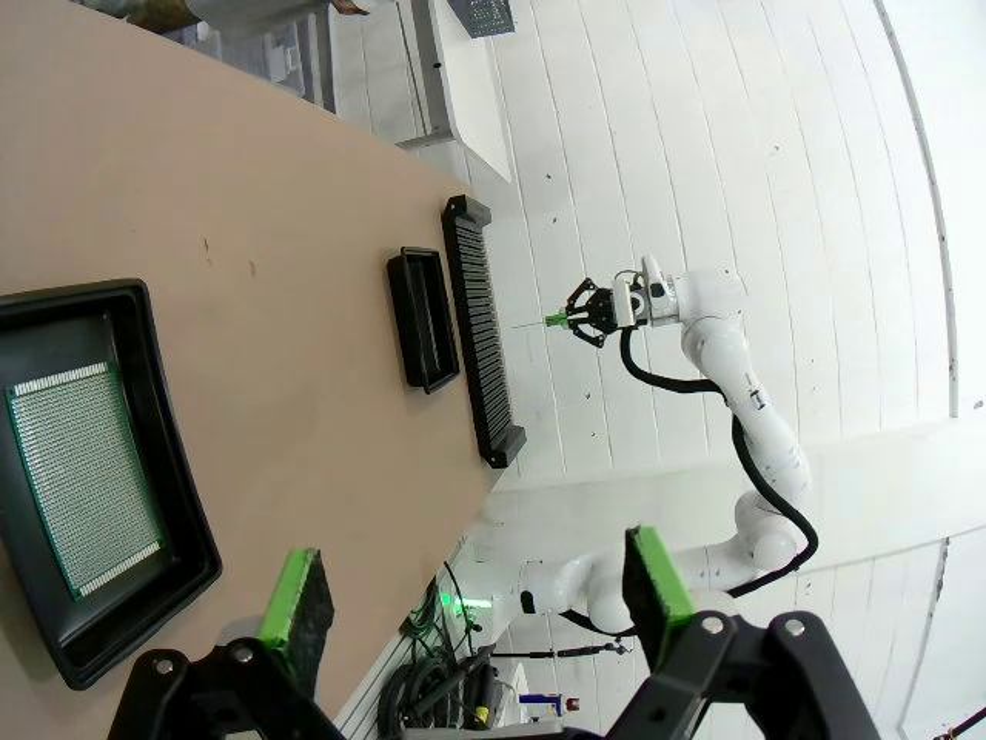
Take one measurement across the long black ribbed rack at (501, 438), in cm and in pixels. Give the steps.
Physical size ≈ 47.1 cm
Opposite edges: (462, 197), (505, 466)
Size in pixels = √((505 - 462)² + (466 - 197)²) = 272 px
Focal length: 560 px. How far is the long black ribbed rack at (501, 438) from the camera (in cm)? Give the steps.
Depth = focal length · physical size / size in pixels = 560 · 47.1 / 272 = 97.0 cm
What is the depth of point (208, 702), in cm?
8.6
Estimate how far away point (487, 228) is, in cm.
211.0
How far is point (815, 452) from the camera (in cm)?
188.9
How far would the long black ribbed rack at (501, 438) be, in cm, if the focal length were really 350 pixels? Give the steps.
Depth = focal length · physical size / size in pixels = 350 · 47.1 / 272 = 60.6 cm
